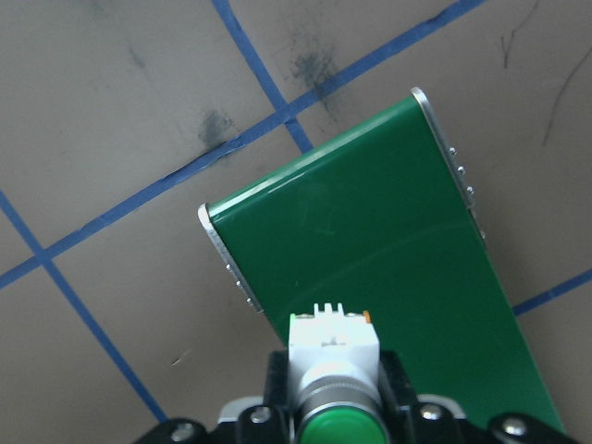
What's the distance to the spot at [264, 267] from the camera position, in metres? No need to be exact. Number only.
0.29
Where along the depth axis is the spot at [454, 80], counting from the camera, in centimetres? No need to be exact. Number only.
32
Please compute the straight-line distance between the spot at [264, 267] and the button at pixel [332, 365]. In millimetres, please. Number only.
156
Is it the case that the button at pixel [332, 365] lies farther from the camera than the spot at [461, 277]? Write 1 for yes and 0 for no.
0
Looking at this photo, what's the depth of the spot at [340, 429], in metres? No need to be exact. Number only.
0.11
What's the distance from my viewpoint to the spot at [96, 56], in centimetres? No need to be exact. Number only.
32
